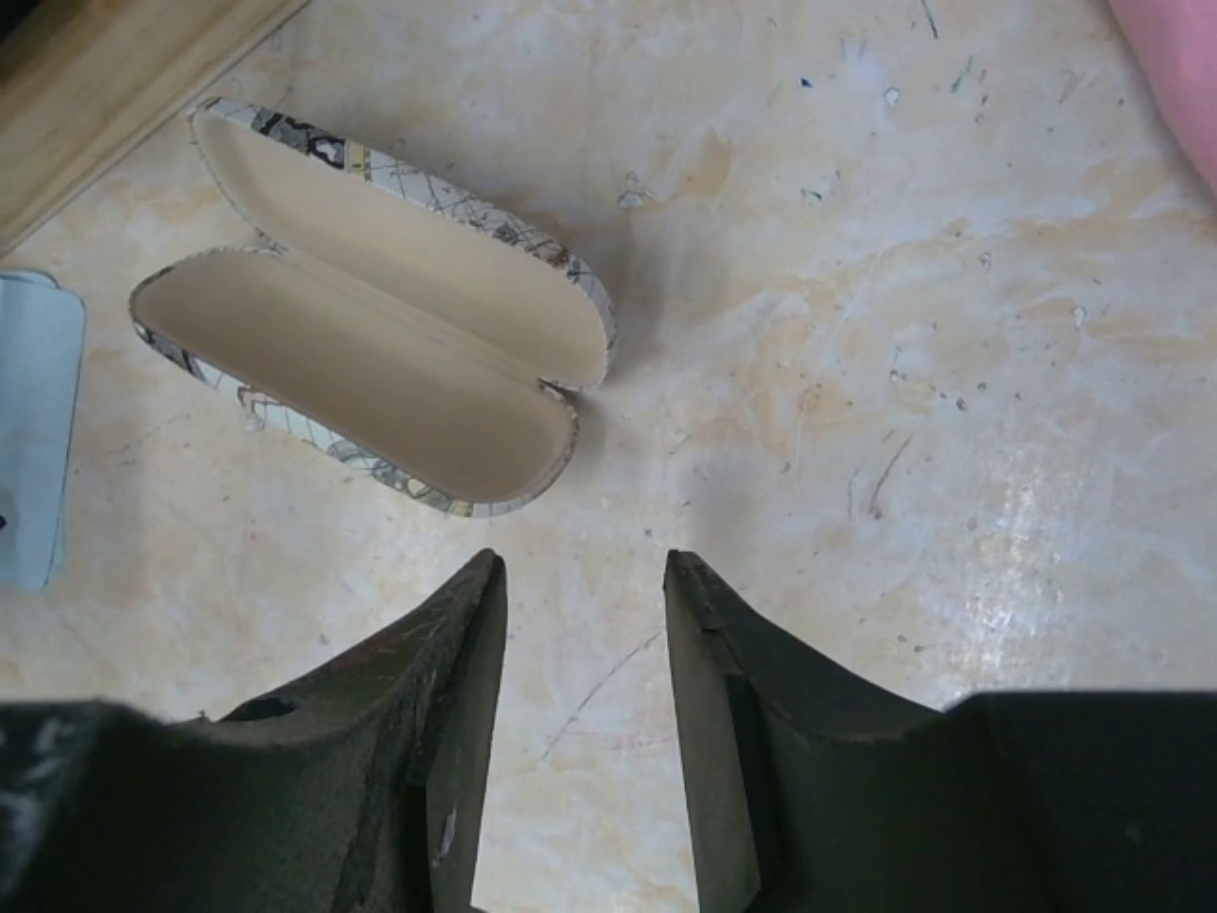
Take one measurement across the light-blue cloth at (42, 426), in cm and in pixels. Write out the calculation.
Physical size ~ 13.7 cm
Endpoints: (42, 276), (42, 586)
Apparent size = 586 - 276 = 310 px
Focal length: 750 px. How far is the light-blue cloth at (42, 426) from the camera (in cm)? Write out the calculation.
Distance from the camera = focal length * physical size / apparent size = 750 * 13.7 / 310 = 33.1 cm
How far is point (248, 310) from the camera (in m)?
0.271
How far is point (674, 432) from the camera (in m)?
0.246
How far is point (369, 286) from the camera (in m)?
0.270
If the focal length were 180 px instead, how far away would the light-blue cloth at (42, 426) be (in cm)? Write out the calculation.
Distance from the camera = focal length * physical size / apparent size = 180 * 13.7 / 310 = 8.0 cm
